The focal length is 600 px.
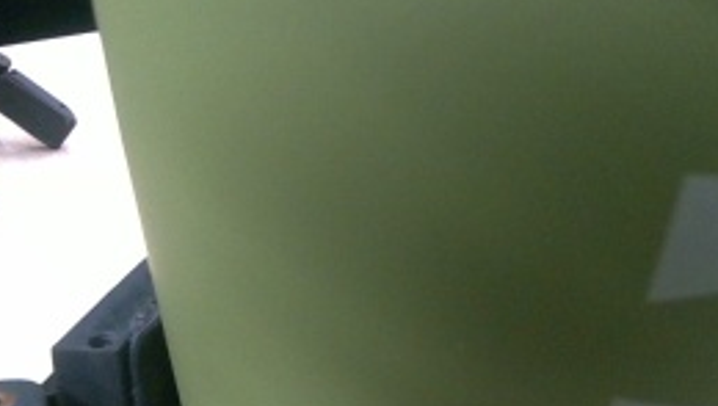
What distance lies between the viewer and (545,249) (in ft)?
0.13

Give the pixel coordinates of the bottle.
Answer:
(465, 169)

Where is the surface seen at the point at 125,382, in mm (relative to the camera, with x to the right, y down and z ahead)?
(-26, 20, 67)

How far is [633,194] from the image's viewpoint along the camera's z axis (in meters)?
0.04

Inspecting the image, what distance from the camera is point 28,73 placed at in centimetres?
43.2

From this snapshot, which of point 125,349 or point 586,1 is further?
point 125,349

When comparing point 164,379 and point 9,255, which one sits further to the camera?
point 9,255

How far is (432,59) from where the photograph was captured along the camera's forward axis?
35 mm

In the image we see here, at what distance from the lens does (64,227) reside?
273 millimetres

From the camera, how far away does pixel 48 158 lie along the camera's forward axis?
0.33m

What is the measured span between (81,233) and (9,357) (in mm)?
75

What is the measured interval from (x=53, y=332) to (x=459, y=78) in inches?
8.71

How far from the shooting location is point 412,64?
3.6cm

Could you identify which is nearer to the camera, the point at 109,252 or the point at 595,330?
the point at 595,330

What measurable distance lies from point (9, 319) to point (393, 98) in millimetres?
232

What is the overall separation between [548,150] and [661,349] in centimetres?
1.9

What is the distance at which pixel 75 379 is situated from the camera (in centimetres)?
6.6

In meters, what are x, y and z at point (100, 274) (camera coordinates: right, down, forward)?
(-0.103, 0.029, 0.245)
